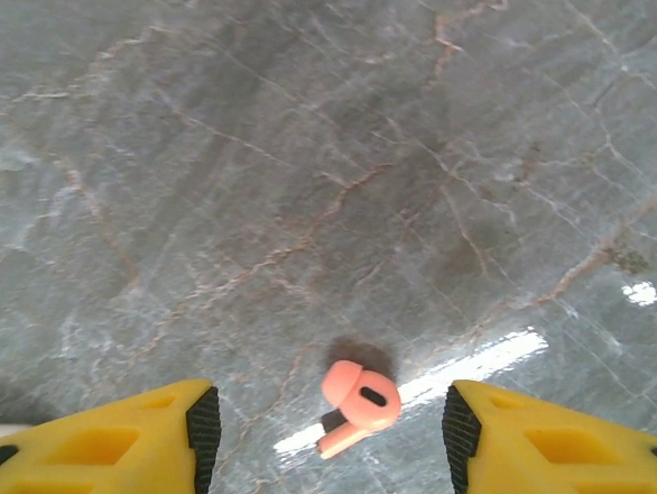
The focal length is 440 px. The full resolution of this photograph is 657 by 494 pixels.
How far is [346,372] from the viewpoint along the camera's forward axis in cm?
12.3

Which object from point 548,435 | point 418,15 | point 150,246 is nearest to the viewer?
point 548,435

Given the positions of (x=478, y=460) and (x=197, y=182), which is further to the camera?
(x=197, y=182)

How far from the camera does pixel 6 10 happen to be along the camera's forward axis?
11.7cm

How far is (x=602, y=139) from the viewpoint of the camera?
105 millimetres

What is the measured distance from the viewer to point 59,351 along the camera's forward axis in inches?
5.58

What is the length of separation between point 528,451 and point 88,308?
127 mm

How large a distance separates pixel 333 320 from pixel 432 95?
2.60 inches

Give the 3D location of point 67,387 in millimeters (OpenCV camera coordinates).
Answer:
(-86, 46, 145)

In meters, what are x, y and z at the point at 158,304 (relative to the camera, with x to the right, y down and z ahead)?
(-0.051, 0.017, 0.133)

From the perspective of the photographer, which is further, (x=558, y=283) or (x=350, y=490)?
(x=350, y=490)

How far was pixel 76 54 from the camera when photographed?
11.8cm

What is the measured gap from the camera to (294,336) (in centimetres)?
12.9

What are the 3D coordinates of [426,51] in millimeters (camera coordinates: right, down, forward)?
(24, -48, 106)

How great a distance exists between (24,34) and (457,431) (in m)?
0.15

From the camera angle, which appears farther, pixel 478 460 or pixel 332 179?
pixel 332 179

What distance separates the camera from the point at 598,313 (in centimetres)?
11.6

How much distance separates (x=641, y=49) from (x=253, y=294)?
0.378 ft

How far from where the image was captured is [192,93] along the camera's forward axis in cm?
11.6

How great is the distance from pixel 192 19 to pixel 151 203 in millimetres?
51

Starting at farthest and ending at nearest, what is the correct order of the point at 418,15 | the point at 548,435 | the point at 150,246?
the point at 150,246 → the point at 418,15 → the point at 548,435

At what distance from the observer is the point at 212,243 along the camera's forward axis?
0.13 m

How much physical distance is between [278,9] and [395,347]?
0.313 ft
